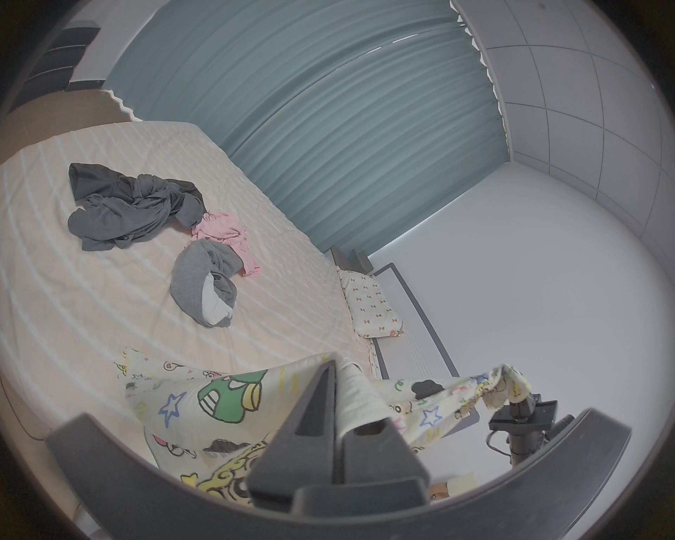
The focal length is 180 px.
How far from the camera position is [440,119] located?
3.972ft

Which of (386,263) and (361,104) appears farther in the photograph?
(386,263)

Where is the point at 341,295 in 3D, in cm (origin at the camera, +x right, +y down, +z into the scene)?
(4.3, 19.7, 135.1)

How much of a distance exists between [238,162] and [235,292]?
1.296 m

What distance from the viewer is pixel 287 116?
1.100 metres

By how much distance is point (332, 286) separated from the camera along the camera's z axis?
130.8 centimetres

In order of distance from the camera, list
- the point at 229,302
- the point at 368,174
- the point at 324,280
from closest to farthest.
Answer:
the point at 229,302, the point at 324,280, the point at 368,174

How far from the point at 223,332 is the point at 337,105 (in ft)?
5.262

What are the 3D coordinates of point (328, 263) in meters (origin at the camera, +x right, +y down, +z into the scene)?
(-0.060, -0.049, 1.563)

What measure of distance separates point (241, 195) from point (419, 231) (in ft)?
5.545

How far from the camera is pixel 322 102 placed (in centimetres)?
106.8

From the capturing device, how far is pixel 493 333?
87.0cm

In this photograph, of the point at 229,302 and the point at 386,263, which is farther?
the point at 386,263

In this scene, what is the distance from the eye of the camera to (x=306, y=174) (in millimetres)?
1422

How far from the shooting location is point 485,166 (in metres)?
1.521

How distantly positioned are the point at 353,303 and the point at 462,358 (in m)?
0.824

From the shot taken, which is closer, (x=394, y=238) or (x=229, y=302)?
(x=229, y=302)

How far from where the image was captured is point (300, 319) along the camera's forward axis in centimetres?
75.3

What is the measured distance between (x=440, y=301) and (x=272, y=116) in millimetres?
1875

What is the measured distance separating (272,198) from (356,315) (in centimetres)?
119.8

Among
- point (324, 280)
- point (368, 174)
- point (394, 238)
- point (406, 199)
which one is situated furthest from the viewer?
point (394, 238)

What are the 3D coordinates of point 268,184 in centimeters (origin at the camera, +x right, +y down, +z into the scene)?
(-57.0, -72.1, 141.4)

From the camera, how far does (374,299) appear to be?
1.442 meters
